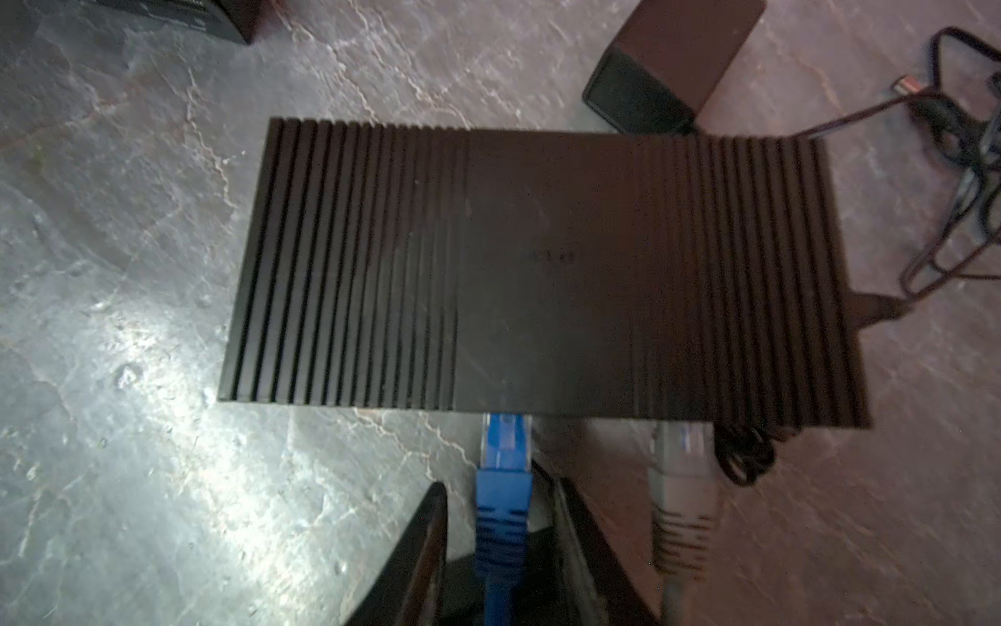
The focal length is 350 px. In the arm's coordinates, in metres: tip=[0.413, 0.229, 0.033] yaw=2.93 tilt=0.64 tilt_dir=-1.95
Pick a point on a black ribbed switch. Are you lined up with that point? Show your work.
Black ribbed switch: at (541, 272)
Going straight down, the gripper lands at: (490, 504)
Gap right in the image ~ 0.011 m
Gap up in the image ~ 0.055 m
Image right, in the arm's axes = (cos(yaw), sin(yaw)) = (cos(2.93), sin(2.93)) = (-0.978, 0.210)
Image up, in the arm's axes = (-sin(yaw), cos(yaw)) = (-0.210, -0.978)
Move = gap right * image right + gap up * image up = 0.011 * (-0.978, 0.210) + 0.055 * (-0.210, -0.978) = (-0.022, -0.051) m
Goal = tip + move = (0.413, 0.229) + (-0.022, -0.051) = (0.391, 0.178) m
Length of the move = sqrt((-0.022)**2 + (-0.051)**2) = 0.056 m
Lined up (within 0.02 m)? 0.056 >= 0.02, so no
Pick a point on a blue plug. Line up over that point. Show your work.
Blue plug: at (502, 476)
Going straight down, the gripper lands at: (490, 504)
Gap right in the image ~ 0.001 m
Gap up in the image ~ 0.011 m
Image right, in the arm's axes = (cos(yaw), sin(yaw)) = (cos(2.93), sin(2.93)) = (-0.978, 0.210)
Image up, in the arm's axes = (-sin(yaw), cos(yaw)) = (-0.210, -0.978)
Move = gap right * image right + gap up * image up = 0.001 * (-0.978, 0.210) + 0.011 * (-0.210, -0.978) = (-0.003, -0.011) m
Goal = tip + move = (0.413, 0.229) + (-0.003, -0.011) = (0.410, 0.218) m
Length of the move = sqrt((-0.003)**2 + (-0.011)**2) = 0.011 m
Lined up to begin with (within 0.02 m)? 0.011 < 0.02, so yes
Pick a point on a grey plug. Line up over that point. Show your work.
Grey plug: at (683, 488)
Going straight down, the gripper lands at: (490, 504)
Gap right in the image ~ 0.042 m
Gap up in the image ~ 0.007 m
Image right, in the arm's axes = (cos(yaw), sin(yaw)) = (cos(2.93), sin(2.93)) = (-0.978, 0.210)
Image up, in the arm's axes = (-sin(yaw), cos(yaw)) = (-0.210, -0.978)
Move = gap right * image right + gap up * image up = 0.042 * (-0.978, 0.210) + 0.007 * (-0.210, -0.978) = (-0.043, 0.002) m
Goal = tip + move = (0.413, 0.229) + (-0.043, 0.002) = (0.370, 0.231) m
Length of the move = sqrt((-0.043)**2 + 0.002**2) = 0.043 m
Lined up to begin with (within 0.02 m)? 0.043 >= 0.02, so no
